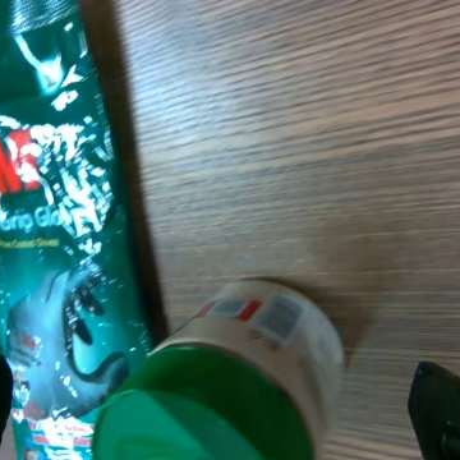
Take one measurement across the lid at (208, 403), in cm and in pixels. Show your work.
Actual size ≈ 5.3 cm
Opposite edges: (105, 403), (291, 403)
Size in the image = 291 - 105 = 186 px
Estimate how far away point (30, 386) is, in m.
0.249
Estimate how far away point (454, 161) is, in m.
0.139
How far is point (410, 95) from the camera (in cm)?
14.0
